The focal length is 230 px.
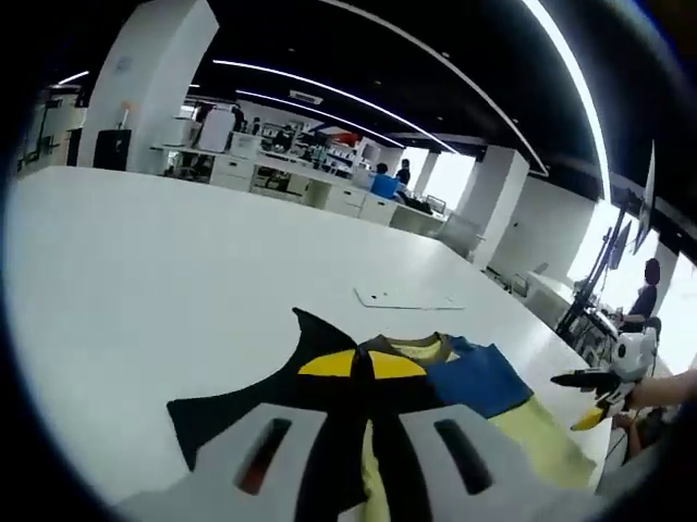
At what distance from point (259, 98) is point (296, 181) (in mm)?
3224

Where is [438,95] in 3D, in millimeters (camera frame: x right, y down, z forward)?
(1362, -2763, 3066)

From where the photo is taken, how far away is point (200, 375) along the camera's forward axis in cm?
15.6

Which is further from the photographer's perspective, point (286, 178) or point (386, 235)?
point (286, 178)

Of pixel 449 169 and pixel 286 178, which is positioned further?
pixel 449 169

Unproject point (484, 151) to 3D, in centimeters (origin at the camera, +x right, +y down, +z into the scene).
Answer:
(296.9, -247.7, 446.8)

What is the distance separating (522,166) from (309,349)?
501.9 centimetres

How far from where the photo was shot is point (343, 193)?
87.34 inches

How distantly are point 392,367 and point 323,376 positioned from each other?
0.031 meters

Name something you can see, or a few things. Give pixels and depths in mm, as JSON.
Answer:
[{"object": "dark grey sleeve", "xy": [245, 405], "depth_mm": 153}, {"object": "strip", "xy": [405, 297], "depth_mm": 463}]

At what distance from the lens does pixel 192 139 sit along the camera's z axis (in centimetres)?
151.4

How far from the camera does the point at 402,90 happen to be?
3.416 meters

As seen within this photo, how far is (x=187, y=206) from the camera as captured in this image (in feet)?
1.552

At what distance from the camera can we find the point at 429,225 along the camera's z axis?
9.460ft

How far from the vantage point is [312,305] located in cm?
33.4

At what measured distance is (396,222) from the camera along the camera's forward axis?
2.785 m

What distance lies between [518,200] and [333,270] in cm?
548.7

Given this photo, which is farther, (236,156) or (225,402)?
(236,156)
